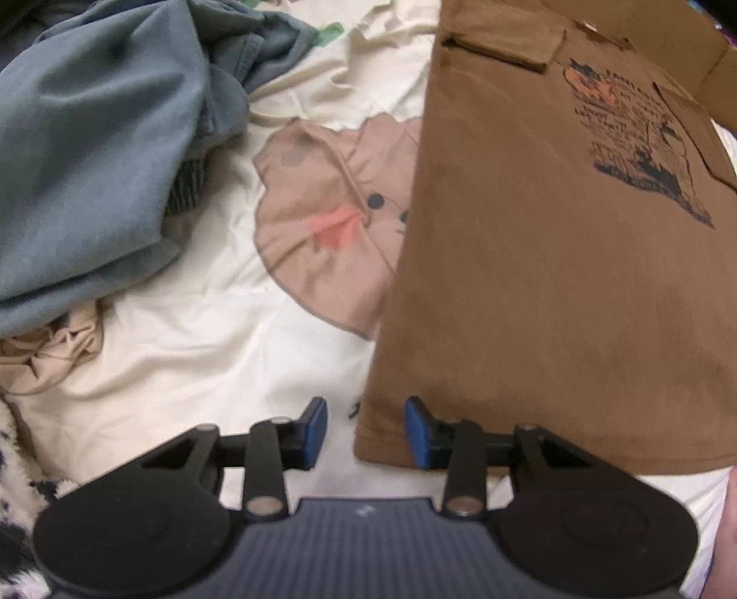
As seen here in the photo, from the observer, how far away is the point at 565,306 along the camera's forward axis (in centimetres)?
18.7

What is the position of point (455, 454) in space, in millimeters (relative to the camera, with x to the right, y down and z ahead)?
(22, 33, 81)

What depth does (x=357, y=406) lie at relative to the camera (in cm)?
18.1

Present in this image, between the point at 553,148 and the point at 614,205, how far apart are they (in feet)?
0.22

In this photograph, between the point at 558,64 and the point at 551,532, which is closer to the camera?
the point at 551,532

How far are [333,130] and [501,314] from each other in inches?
7.16

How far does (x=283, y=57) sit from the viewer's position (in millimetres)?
223

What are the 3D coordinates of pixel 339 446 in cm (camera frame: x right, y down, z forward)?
(-1.5, 6.5, 17.6)

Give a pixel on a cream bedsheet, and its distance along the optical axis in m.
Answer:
(192,350), 0.183 m

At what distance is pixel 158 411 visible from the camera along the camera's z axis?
17.5 centimetres

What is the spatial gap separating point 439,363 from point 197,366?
139 millimetres

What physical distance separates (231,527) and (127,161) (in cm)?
18.6

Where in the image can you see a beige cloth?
(46, 354)

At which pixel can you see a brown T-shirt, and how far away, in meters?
[544,257], 0.192 meters

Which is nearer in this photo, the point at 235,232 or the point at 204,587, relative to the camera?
the point at 204,587

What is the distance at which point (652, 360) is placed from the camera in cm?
17.9

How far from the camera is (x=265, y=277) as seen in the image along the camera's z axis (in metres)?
0.20

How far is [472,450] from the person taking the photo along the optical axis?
0.08 metres

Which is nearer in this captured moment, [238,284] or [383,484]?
[383,484]

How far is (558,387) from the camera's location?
0.578 feet
